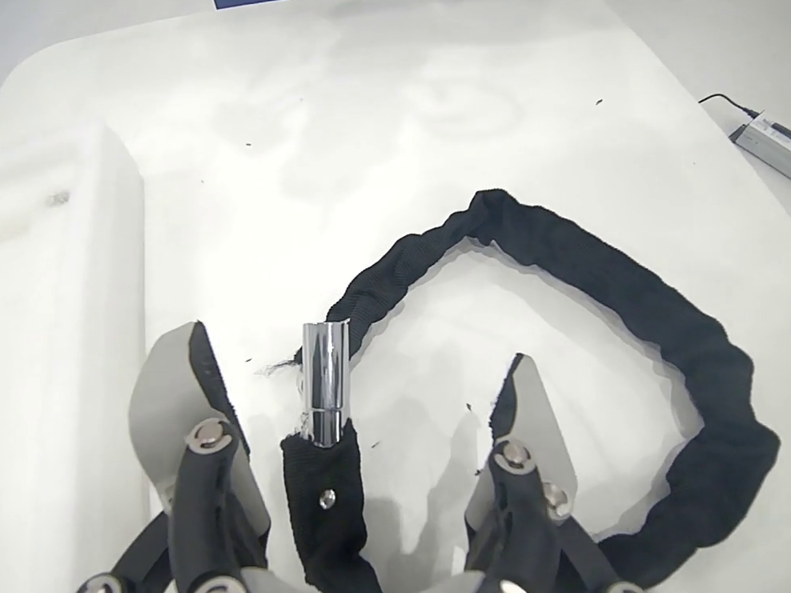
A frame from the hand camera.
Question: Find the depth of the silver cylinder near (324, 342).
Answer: 0.147 m or so.

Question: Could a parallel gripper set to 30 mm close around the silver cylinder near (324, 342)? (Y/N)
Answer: Y

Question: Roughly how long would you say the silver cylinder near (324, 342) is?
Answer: Looks like 0.047 m.

